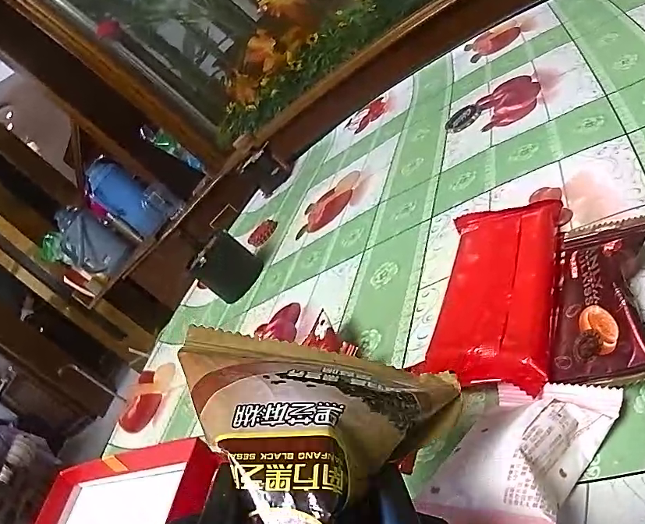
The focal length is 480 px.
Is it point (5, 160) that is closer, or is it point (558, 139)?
point (558, 139)

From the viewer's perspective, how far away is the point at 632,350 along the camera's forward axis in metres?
0.135

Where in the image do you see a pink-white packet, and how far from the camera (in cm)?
[518,462], 13.3 cm

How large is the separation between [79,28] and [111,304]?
1.291 metres

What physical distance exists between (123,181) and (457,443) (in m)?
1.759

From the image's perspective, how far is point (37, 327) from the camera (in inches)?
138.30

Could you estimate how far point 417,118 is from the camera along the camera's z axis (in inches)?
18.98

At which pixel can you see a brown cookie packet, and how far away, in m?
(600, 306), 0.156 m

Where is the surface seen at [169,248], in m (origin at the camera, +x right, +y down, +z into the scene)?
(-0.541, -0.060, 1.657)

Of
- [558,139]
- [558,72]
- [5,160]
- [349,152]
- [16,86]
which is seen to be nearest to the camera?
[558,139]

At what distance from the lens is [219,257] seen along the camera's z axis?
46.7 centimetres

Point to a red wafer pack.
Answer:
[501,292]

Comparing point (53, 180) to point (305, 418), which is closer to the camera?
point (305, 418)

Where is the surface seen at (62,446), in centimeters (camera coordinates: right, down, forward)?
(-244.6, 162.8, 375.6)

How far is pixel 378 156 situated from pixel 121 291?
201.0 centimetres

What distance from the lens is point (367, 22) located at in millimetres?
1216

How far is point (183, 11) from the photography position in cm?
130.6

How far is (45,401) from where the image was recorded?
12.044 feet

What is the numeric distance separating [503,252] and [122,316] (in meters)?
2.215

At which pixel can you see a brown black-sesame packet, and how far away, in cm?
(316, 416), 10.9 cm

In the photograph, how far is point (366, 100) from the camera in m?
1.278
